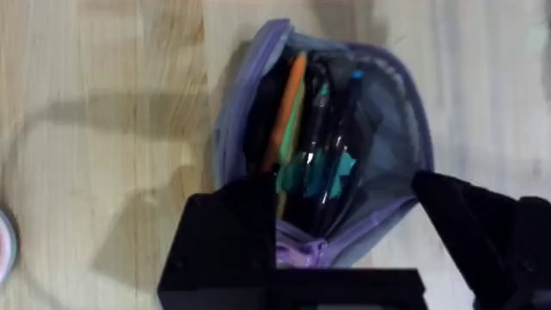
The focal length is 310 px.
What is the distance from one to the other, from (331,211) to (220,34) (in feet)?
0.549

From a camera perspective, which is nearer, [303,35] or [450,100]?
[303,35]

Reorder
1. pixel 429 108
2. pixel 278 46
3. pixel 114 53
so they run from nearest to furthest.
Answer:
pixel 278 46, pixel 114 53, pixel 429 108

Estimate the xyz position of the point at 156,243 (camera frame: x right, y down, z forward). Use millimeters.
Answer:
(-91, 66, 244)

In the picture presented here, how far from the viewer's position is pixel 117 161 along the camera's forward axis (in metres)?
0.239

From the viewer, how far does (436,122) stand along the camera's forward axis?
0.306 m

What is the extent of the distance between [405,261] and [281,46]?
22.6 centimetres

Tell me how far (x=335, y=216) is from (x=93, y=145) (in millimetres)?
185

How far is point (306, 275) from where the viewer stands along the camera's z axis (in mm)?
106

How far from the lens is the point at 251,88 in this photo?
0.669 feet

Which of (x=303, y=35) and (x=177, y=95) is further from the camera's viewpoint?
(x=177, y=95)

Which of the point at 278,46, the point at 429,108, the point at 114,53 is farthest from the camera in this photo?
the point at 429,108

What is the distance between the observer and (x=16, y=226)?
0.223 m

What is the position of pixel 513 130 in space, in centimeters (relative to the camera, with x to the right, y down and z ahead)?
(25.2, -2.9, 32.8)

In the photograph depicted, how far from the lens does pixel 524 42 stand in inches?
13.07

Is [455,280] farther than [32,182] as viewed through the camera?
Yes

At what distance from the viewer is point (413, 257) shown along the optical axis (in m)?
0.297

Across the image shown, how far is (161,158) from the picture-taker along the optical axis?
24.6 cm

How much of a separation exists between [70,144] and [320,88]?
0.188 meters

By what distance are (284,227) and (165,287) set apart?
0.295 ft

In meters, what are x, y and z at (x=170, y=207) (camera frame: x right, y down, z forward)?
(-0.081, 0.039, 0.247)

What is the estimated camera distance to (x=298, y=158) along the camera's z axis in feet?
0.739

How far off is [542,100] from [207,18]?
35.8cm
